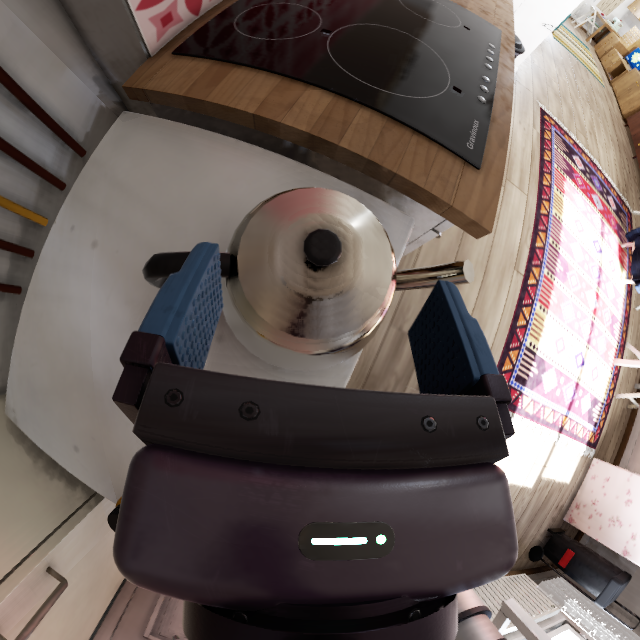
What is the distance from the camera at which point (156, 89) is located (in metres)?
0.29

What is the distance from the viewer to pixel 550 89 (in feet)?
5.05

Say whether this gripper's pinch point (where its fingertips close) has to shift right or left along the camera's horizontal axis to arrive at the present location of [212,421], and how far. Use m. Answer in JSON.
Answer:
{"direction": "left", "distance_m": 0.026}

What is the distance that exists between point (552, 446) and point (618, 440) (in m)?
1.26

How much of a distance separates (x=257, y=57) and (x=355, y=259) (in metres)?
0.38

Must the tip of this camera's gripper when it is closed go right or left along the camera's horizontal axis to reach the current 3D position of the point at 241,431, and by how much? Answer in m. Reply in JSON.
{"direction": "left", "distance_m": 0.019}

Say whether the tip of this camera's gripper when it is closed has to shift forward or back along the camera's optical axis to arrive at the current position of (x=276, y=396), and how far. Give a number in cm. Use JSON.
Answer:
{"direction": "back", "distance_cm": 6.6}

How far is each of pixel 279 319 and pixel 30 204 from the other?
0.60m

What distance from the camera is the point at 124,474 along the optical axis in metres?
0.32

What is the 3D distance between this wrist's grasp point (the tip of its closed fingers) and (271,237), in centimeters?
8.5

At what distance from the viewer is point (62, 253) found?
1.046 feet

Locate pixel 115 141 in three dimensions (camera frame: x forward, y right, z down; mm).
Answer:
(331, -333, -291)

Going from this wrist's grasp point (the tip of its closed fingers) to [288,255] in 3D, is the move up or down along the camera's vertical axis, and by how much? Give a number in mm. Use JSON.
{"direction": "up", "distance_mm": 31}

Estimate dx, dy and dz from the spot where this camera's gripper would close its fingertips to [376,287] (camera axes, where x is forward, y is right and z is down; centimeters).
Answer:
(7.6, 3.8, -1.1)

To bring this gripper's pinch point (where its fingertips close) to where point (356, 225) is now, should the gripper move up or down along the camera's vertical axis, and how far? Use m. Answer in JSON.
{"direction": "up", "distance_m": 0.055}

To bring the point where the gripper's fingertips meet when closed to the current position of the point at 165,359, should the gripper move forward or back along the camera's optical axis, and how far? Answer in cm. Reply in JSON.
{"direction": "back", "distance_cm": 5.3}

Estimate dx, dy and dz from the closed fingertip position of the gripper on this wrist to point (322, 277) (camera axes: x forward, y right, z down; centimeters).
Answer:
(6.2, -0.1, -1.6)

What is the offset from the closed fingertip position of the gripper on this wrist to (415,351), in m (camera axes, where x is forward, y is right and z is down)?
(0.006, 0.044, 0.028)

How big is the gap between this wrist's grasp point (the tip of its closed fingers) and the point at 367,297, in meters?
0.08

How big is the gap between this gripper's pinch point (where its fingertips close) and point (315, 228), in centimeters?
8.1
